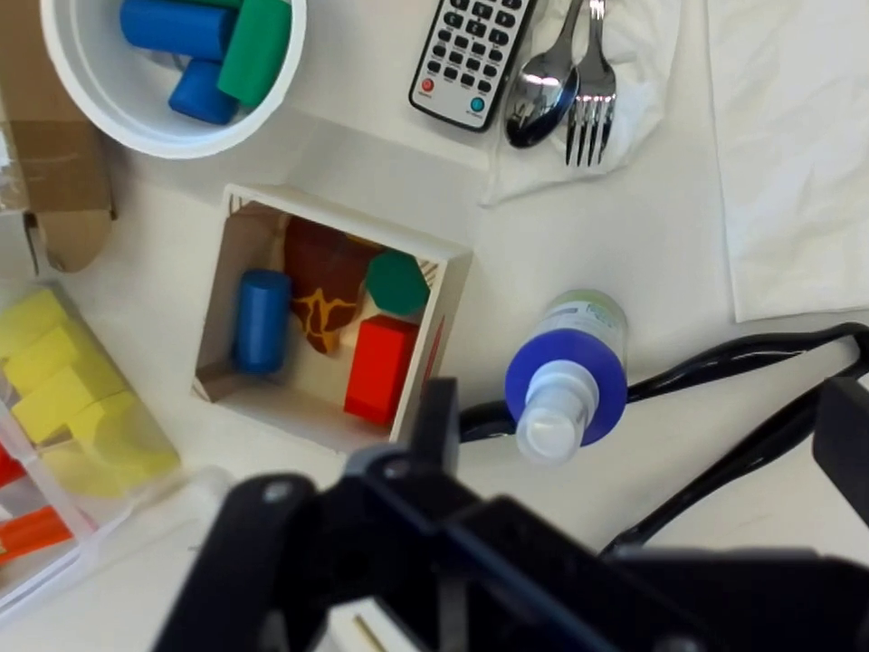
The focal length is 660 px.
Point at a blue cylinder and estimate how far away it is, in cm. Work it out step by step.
Location: (262, 321)
Edge pixels: (257, 376), (267, 269)
Apparent span = √((267 - 257)² + (376 - 269)²) = 107 px
True span ≈ 6.8 cm
Distance from the camera = focal length · true span / apparent span = 660 · 6.8 / 107 = 41.9 cm
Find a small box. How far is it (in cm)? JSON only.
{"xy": [333, 220], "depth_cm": 36.3}
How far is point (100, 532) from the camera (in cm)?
37.8
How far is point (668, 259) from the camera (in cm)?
39.6
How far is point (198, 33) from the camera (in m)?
0.382
